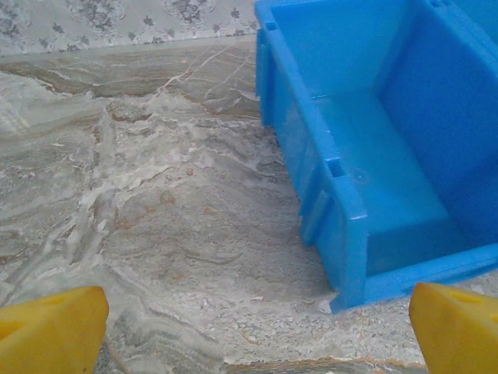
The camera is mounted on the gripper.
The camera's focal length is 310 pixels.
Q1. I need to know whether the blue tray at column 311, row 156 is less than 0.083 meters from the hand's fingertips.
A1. No.

